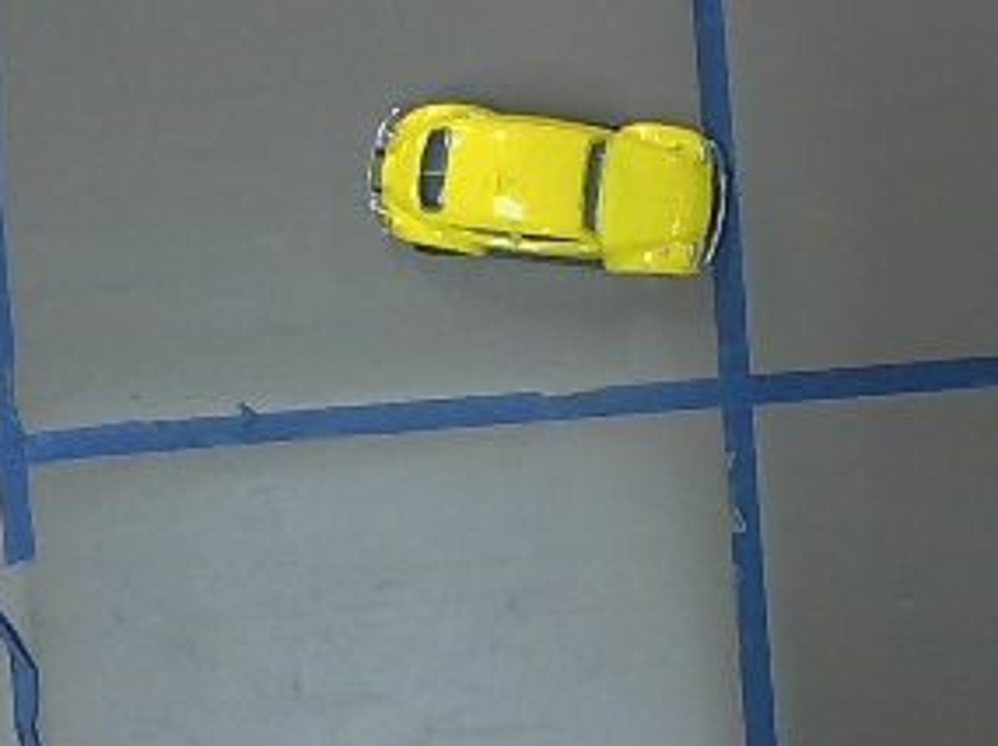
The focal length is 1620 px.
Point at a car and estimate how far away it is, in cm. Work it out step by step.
Pixel: (470, 180)
Edge pixels: (371, 170), (723, 206)
Span in the image = sqrt((723 - 371)**2 + (206 - 170)**2) = 354 px
Actual span ~ 11.2 cm
Distance from the camera = focal length * actual span / span in the image = 1620 * 11.2 / 354 = 51.3 cm
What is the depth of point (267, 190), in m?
0.534
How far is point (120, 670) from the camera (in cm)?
53.7
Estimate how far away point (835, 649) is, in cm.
53.3
